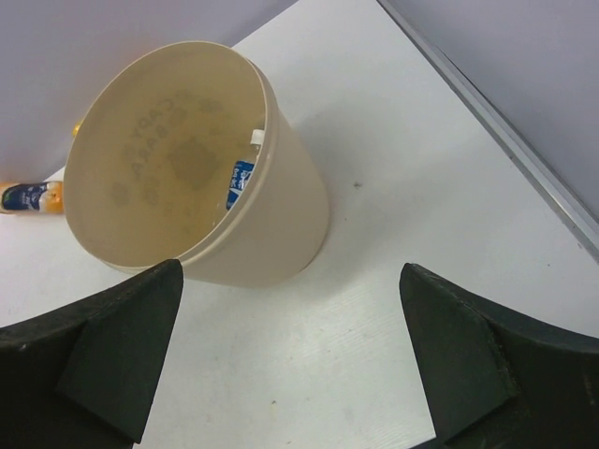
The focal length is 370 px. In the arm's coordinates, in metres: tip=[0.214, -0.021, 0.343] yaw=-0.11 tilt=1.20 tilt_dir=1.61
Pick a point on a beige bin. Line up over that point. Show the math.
Beige bin: at (161, 140)
Going straight down, the gripper lands at: (392, 315)
Error right in the picture ≈ -0.254 m
Error up in the picture ≈ 0.210 m
Picture right, in the arm's axes = (cos(yaw), sin(yaw)) = (cos(-0.11), sin(-0.11)) = (0.994, -0.110)
Picture up, in the arm's axes = (-sin(yaw), cos(yaw)) = (0.110, 0.994)
Move = error right · picture right + error up · picture up = -0.254 · (0.994, -0.110) + 0.210 · (0.110, 0.994) = (-0.229, 0.237) m
Goal = tip + move = (0.214, -0.021) + (-0.229, 0.237) = (-0.015, 0.216) m
Length of the move = √((-0.229)² + 0.237²) = 0.330 m
Lined up before the move (within 0.02 m)? 0.330 ≥ 0.02, so no
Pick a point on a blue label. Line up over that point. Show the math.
Blue label: at (241, 170)
Going straight down, the gripper lands at: (392, 315)
Error right in the picture ≈ -0.166 m
Error up in the picture ≈ 0.179 m
Picture right, in the arm's axes = (cos(yaw), sin(yaw)) = (cos(-0.11), sin(-0.11)) = (0.994, -0.110)
Picture up, in the arm's axes = (-sin(yaw), cos(yaw)) = (0.110, 0.994)
Move = error right · picture right + error up · picture up = -0.166 · (0.994, -0.110) + 0.179 · (0.110, 0.994) = (-0.145, 0.196) m
Goal = tip + move = (0.214, -0.021) + (-0.145, 0.196) = (0.069, 0.175) m
Length of the move = √((-0.145)² + 0.196²) = 0.244 m
Lined up before the move (within 0.02 m)? 0.244 ≥ 0.02, so no
